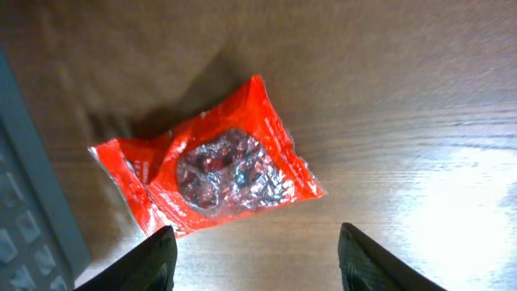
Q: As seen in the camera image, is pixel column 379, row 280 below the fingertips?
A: yes
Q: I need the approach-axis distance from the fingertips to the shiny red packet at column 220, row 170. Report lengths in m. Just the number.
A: 0.096
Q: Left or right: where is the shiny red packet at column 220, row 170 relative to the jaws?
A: left
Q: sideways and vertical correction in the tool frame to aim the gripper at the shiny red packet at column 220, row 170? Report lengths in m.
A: left by 0.028, down by 0.030
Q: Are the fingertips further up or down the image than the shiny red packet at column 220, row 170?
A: down
